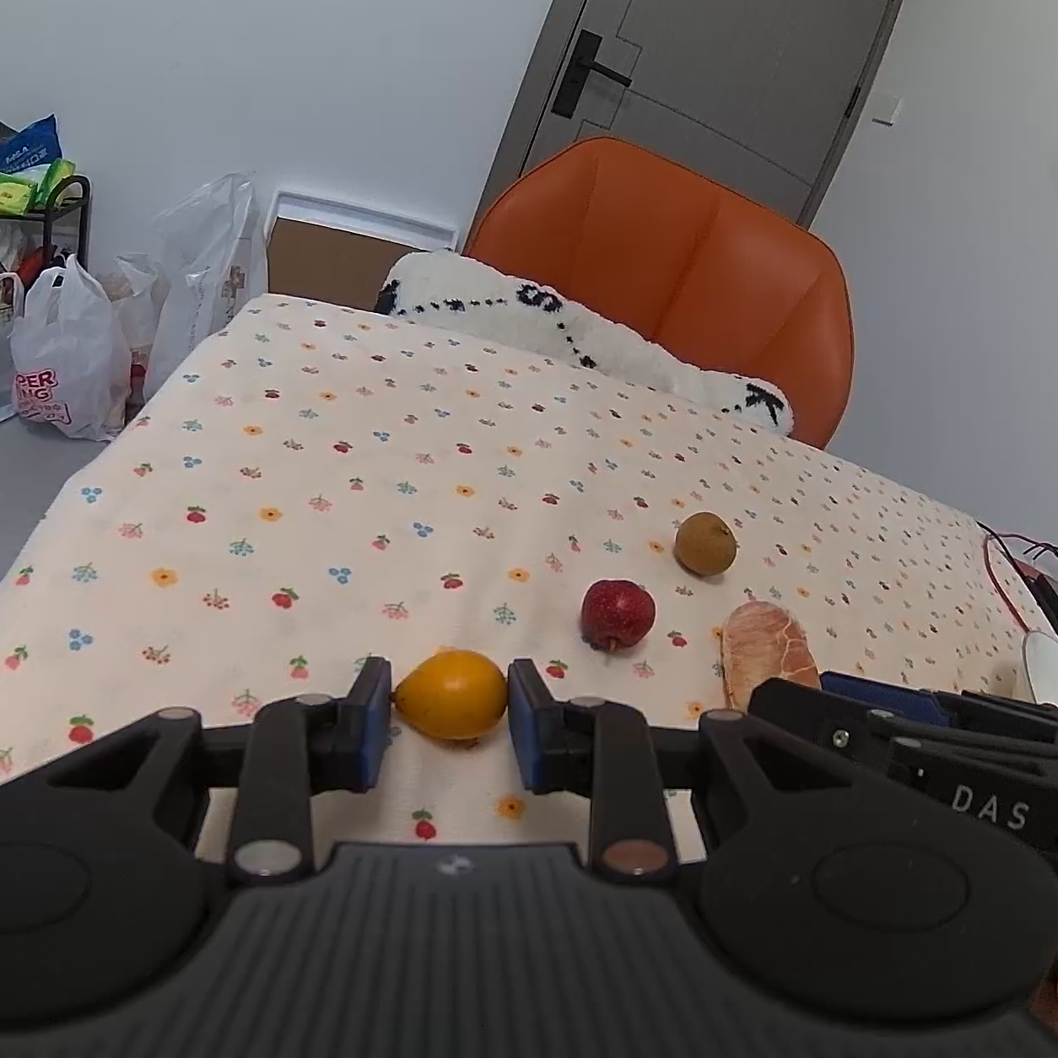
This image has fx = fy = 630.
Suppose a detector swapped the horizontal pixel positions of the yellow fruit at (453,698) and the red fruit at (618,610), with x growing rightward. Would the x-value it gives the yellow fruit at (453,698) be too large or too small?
too large
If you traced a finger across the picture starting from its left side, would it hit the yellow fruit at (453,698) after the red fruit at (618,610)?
no
